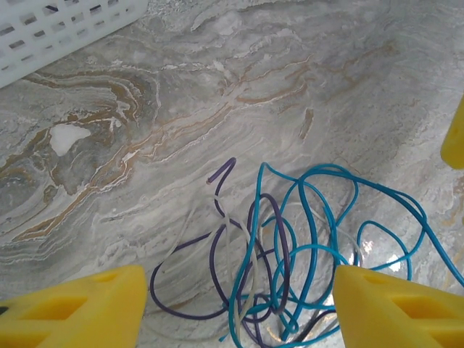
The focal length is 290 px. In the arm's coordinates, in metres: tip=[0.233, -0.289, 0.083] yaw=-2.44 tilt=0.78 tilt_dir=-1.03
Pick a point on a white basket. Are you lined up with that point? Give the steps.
White basket: at (40, 30)
Where the gripper would land if lowered straight down: (220, 276)
Gap right in the image ≈ -0.095 m
Gap up in the image ≈ 0.114 m
Image right, in the arm's axes = (cos(yaw), sin(yaw)) = (cos(-2.44), sin(-2.44)) = (-0.764, -0.645)
Image up, in the arm's axes = (-sin(yaw), cos(yaw)) = (0.645, -0.764)
Move = gap right × image right + gap up × image up = -0.095 × (-0.764, -0.645) + 0.114 × (0.645, -0.764) = (0.146, -0.026) m
New position = tip + move = (0.233, -0.289) + (0.146, -0.026) = (0.379, -0.315) m
Length of the move = √(0.146² + (-0.026)²) = 0.148 m
Lined up (within 0.02 m)? 0.148 ≥ 0.02, so no
